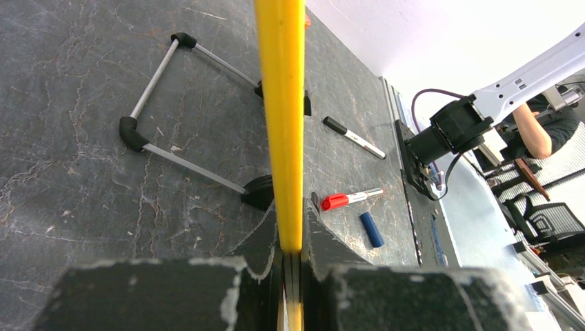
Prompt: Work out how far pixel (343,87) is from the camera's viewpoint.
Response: 22.0 in

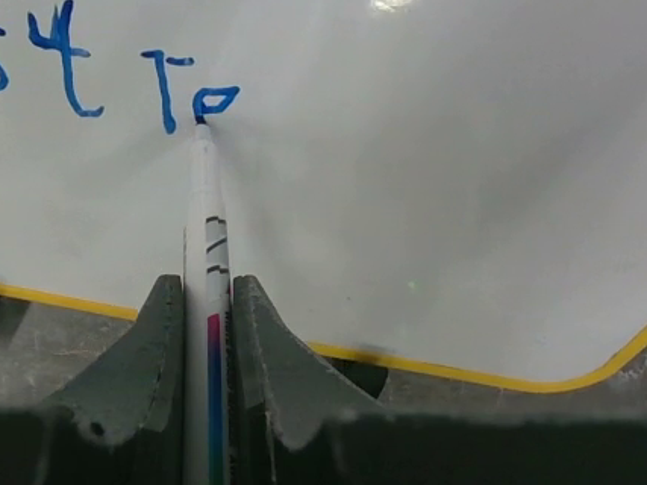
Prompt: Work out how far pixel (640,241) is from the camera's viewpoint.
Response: 8.4 in

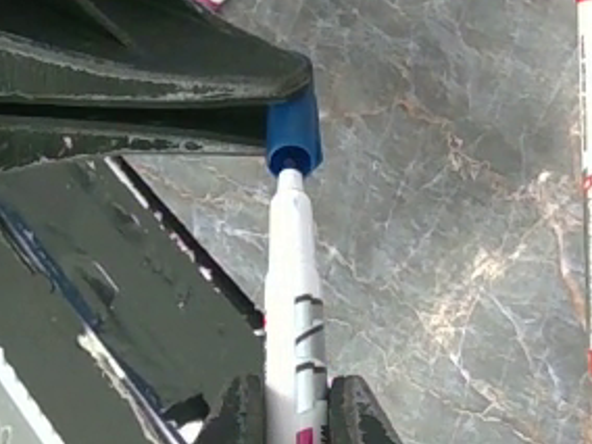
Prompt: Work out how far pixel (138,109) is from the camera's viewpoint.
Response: 8.1 in

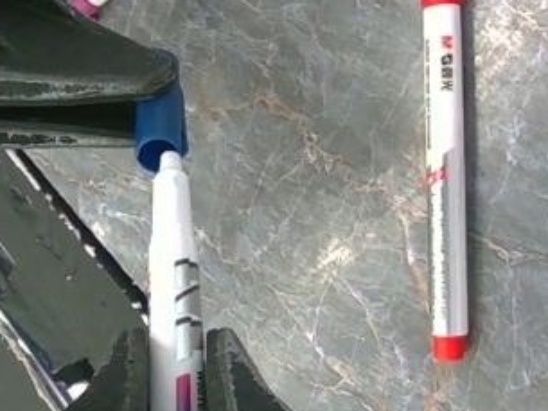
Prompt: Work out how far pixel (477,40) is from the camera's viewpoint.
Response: 8.9 in

